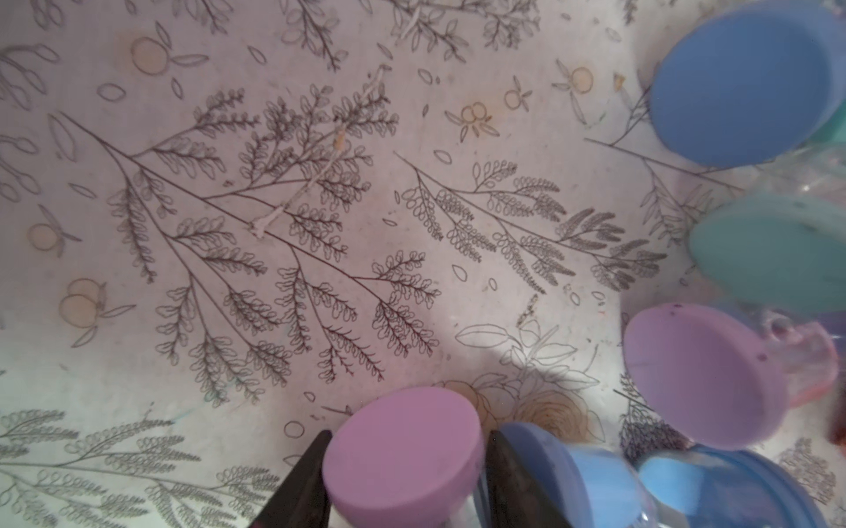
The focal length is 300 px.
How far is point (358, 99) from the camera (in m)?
0.090
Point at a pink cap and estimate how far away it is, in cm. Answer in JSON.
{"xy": [709, 378], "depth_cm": 8.8}
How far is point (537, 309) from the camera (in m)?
0.108
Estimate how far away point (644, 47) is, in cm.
10.5
